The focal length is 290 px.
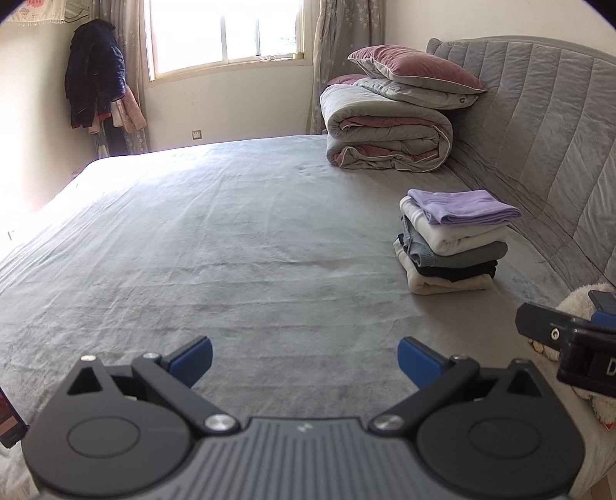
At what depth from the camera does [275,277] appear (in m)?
0.57

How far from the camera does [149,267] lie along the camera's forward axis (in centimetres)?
59.9

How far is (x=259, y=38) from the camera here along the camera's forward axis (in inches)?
75.66

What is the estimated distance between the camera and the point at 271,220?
2.449 ft

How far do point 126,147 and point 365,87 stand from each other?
2.20 meters

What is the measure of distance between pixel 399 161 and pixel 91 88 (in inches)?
92.64

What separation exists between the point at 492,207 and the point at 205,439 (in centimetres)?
54.8

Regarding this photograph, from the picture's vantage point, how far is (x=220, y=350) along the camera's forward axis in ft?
1.43

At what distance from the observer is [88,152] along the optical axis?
194.9 centimetres

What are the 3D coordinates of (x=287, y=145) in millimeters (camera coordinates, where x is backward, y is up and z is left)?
(-1317, 611, 81)

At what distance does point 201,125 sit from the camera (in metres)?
2.25

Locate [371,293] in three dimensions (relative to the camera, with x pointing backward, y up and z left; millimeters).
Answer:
(-532, -43, -126)

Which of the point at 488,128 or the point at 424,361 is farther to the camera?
the point at 488,128

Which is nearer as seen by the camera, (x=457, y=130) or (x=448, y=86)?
(x=448, y=86)

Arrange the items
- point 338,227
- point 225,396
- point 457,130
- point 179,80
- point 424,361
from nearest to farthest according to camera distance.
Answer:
point 424,361
point 225,396
point 338,227
point 457,130
point 179,80

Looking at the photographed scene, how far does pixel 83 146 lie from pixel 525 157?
120.99 inches

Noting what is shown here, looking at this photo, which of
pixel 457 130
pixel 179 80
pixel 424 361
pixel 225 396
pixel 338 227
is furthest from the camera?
pixel 179 80

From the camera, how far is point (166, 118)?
2150 mm

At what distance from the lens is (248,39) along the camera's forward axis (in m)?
1.92

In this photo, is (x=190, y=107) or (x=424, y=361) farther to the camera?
(x=190, y=107)

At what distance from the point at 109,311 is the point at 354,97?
3.484ft

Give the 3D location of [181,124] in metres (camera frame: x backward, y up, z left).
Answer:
(-2.210, 1.327, 1.123)

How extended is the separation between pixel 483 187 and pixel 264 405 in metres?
0.98
